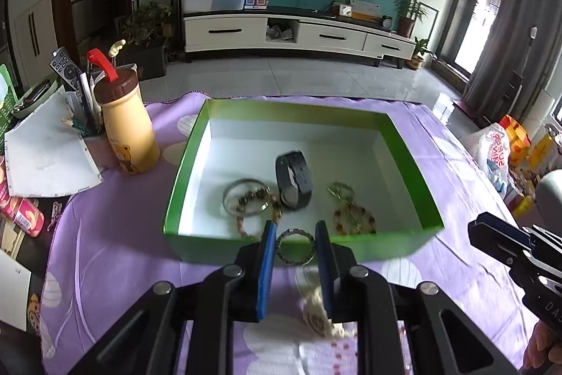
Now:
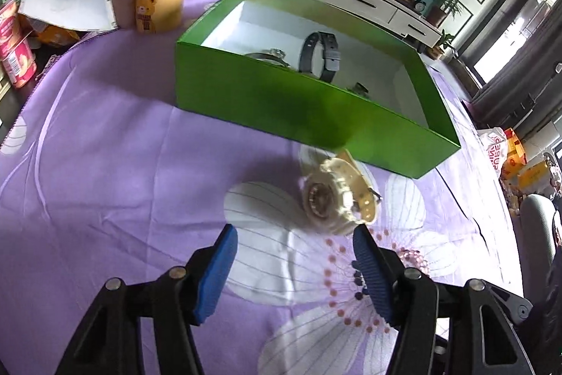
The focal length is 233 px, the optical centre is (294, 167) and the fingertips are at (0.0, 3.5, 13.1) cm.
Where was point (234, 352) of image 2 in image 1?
out of view
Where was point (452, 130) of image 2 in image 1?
[438, 214]
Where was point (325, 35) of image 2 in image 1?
[292, 156]
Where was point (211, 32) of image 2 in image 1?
[187, 189]
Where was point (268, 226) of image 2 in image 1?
[281, 346]
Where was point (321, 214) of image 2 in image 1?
[321, 332]
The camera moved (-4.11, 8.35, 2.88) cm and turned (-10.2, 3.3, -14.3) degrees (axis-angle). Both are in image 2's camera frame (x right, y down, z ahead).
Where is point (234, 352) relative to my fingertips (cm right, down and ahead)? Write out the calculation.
Match in image 1: out of view, so can't triangulate
Depth by eye ≈ 11.6 cm
Right of the camera ≈ -4.0 cm
Down from the camera ≈ 12.4 cm
From the fingertips = (right, down, depth) − fingertips = (-4.0, 12.4, 11.6) − (0.0, 3.5, 13.1) = (-4.0, 8.9, -1.5) cm
Is that point where the fingertips would close? no
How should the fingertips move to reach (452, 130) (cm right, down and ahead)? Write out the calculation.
Match in image 1: (438, 214)
Lens distortion: too large to triangulate
Depth by eye ≈ 21.0 cm
Right of the camera ≈ 17.3 cm
Down from the camera ≈ -4.1 cm
From the fingertips = (right, down, depth) − fingertips = (17.3, -4.1, 21.0) − (0.0, 3.5, 13.1) = (17.3, -7.6, 7.9) cm
Is that point where the fingertips would close? no
